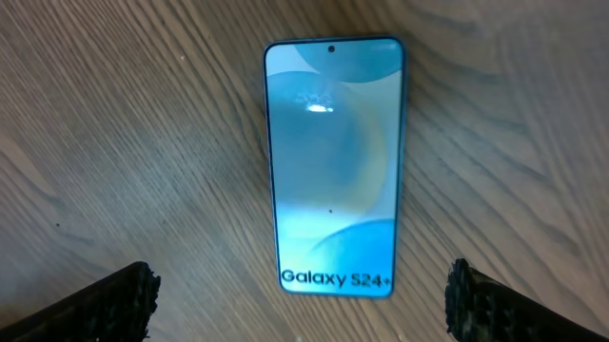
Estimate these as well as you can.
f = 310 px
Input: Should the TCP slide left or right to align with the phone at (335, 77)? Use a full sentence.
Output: Relative to my fingers, the phone is on my right.
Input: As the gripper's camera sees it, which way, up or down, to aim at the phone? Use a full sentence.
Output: For pointing at the phone, the required shift in the wrist image is up.
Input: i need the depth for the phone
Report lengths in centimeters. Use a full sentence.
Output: Seen from the camera, the phone lies at a depth of 16.4 centimetres.
